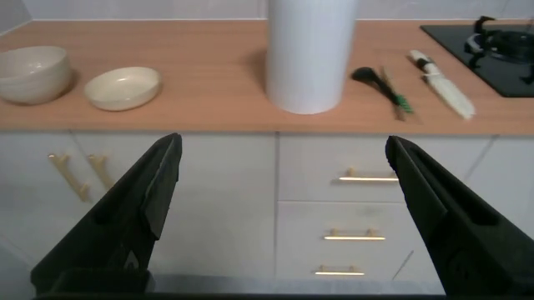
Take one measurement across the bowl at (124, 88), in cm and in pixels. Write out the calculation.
Physical span ~ 12.8 cm
Endpoints: (86, 96), (160, 81)
Span in pixels = sqrt((160 - 86)**2 + (96 - 81)**2) = 76 px
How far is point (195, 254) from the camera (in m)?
0.802
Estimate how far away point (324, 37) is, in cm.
37.5
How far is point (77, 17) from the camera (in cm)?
88.8
